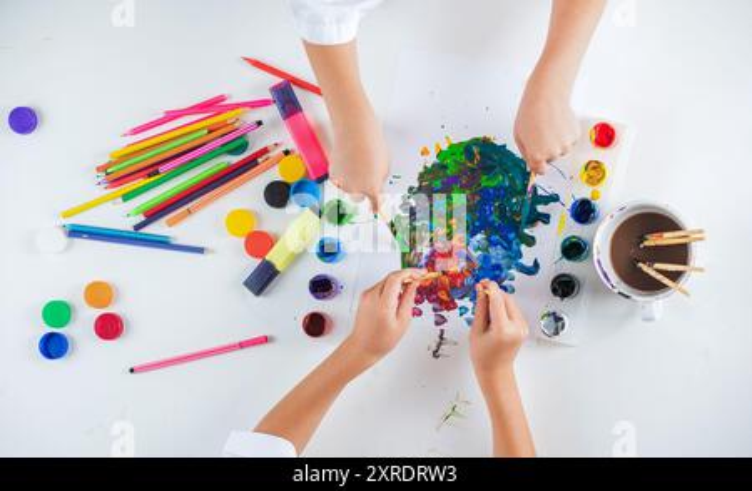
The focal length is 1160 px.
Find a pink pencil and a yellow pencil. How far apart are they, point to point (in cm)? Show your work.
Pink pencil: at (198, 354), depth ≈ 135.8 cm
Yellow pencil: at (177, 132), depth ≈ 136.1 cm
Difference across the image ≈ 26.1 cm
Depth difference = 136.1 - 135.8 = 0.3 cm
Straight-line distance = √(difference across the image² + depth difference²) = √(26.1² + 0.3²) = 26.1 cm
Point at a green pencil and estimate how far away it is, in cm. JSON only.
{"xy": [184, 169], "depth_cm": 136.5}
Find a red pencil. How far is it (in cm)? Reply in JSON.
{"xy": [208, 181], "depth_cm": 136.0}
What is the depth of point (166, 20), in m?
1.38
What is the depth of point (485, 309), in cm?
128.8
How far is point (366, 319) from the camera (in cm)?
129.3
